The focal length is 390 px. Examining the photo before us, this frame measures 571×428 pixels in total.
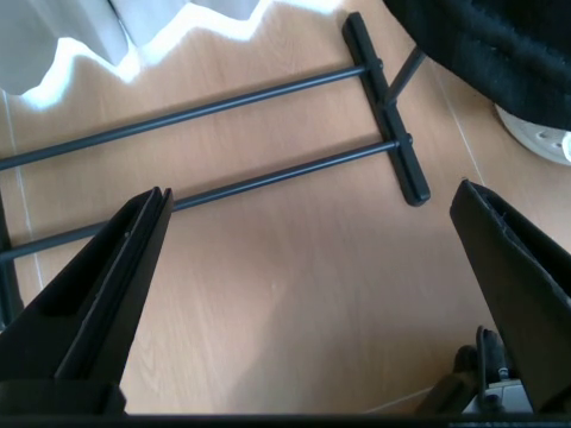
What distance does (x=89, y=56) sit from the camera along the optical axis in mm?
767

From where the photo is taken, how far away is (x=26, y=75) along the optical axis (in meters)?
0.71

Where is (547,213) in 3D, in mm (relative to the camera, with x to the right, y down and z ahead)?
(505, -1, 745)

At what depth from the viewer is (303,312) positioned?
686mm

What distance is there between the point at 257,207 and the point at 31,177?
0.42 m

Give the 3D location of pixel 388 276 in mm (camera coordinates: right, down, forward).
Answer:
(187, 113, 707)

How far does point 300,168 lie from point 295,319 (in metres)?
0.27

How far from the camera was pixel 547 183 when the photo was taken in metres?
0.76

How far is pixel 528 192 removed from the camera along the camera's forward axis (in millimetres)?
753

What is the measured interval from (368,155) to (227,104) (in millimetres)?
284

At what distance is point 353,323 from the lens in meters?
0.69

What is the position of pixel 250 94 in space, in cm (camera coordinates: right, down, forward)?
(-6.8, -23.2, 75.0)

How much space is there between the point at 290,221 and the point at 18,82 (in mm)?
566

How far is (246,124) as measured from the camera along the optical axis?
75.4cm

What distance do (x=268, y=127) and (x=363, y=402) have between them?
0.53 metres

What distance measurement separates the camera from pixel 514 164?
30.04 inches

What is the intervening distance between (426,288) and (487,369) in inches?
9.54

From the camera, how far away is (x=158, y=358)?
0.65 meters
